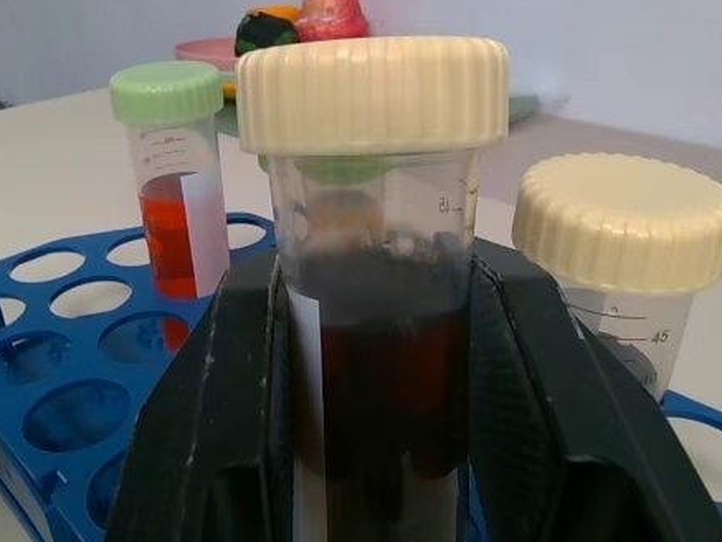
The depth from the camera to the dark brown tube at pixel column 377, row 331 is 7.5 centimetres.
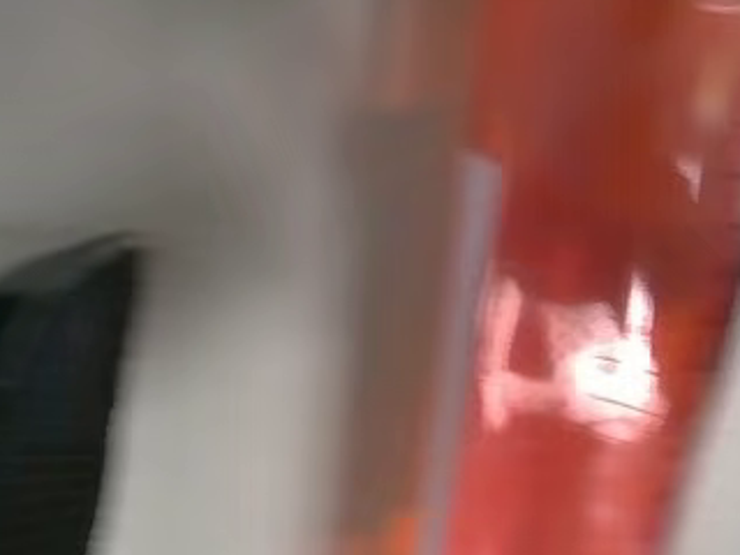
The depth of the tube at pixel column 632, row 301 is 8.8 centimetres.
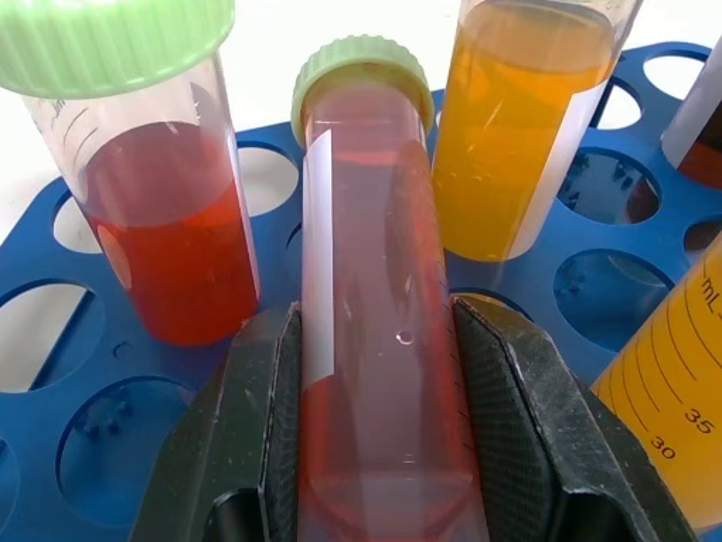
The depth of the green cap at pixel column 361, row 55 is 12.9 centimetres.
